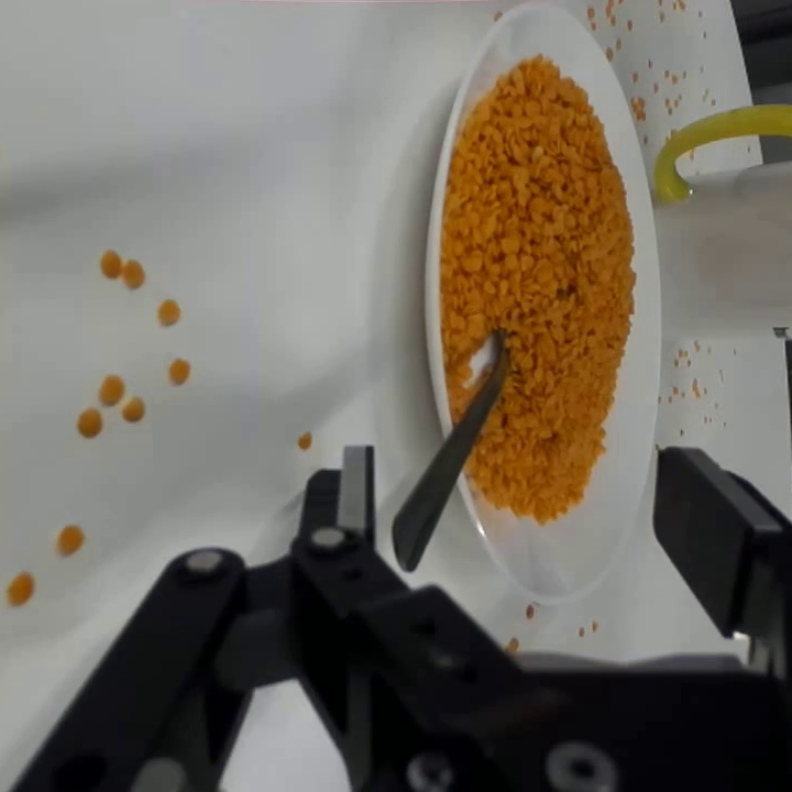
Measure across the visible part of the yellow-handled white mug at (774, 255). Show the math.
Physical size ≈ 10.1 cm
Endpoints: (768, 104), (778, 337)
Apparent size = √((778 - 768)² + (337 - 104)²) = 233 px
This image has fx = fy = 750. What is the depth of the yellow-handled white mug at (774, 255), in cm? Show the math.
Depth = focal length · physical size / apparent size = 750 · 10.1 / 233 = 32.5 cm
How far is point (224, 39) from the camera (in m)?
0.144
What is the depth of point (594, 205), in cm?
23.3
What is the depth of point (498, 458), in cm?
22.0
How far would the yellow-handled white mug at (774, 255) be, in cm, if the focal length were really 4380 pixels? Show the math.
Depth = focal length · physical size / apparent size = 4380 · 10.1 / 233 = 189.9 cm
